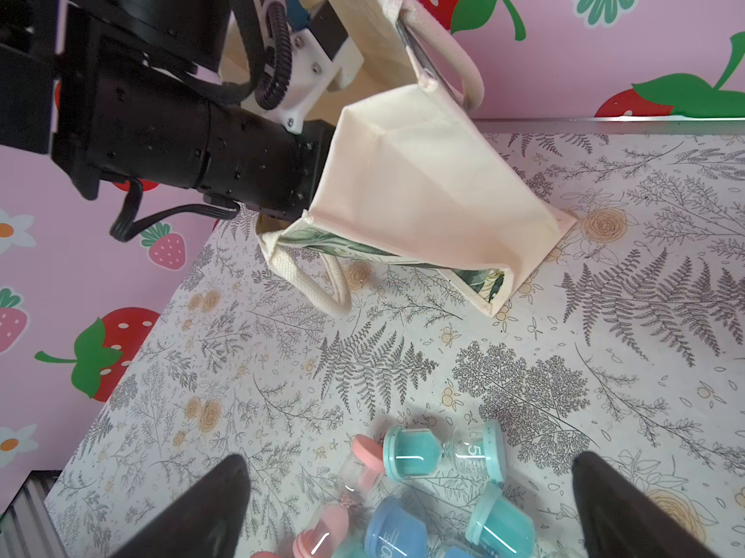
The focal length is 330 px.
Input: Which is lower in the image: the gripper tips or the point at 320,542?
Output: The point at 320,542.
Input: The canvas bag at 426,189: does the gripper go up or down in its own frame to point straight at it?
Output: Up.
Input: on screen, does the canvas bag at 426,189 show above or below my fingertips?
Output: Above.
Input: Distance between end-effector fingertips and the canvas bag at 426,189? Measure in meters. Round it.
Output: 0.16 m.
